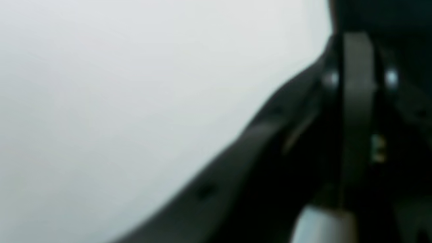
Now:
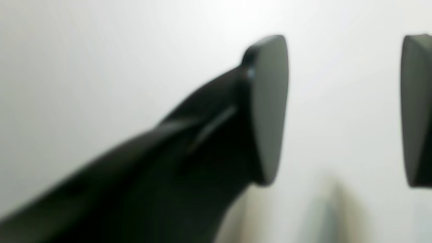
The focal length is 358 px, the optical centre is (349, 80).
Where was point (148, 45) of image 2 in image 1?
out of view
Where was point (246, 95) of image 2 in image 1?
on the gripper
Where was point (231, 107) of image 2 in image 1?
on the gripper
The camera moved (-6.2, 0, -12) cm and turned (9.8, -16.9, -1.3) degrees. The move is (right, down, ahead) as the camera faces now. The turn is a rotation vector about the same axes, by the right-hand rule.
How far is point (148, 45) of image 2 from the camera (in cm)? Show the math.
Same point in image 1: out of view, so can't triangulate
Depth ≈ 16.7 cm
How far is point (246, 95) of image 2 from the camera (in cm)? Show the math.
Same point in image 1: it moves with the camera, so can't triangulate
Depth ≈ 8.5 cm
